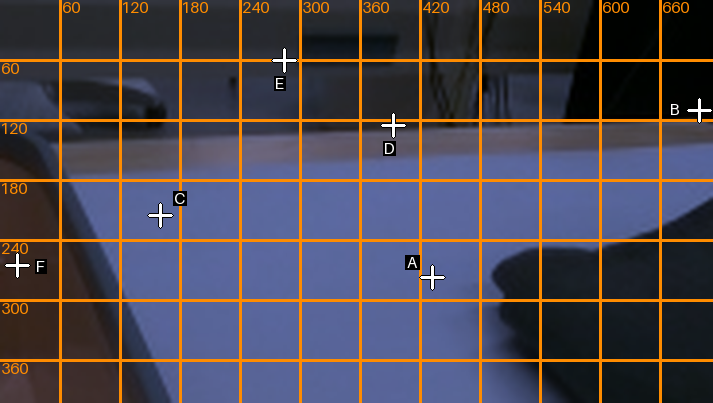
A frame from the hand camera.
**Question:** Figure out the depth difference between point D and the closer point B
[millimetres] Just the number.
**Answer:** 417

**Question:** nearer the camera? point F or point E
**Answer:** point F

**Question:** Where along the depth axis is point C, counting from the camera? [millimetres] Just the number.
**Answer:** 420

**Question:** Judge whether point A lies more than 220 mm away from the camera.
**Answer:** Yes.

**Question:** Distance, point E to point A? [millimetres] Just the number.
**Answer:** 1284

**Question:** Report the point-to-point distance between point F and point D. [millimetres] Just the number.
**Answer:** 1796

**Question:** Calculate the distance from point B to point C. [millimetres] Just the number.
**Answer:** 1417

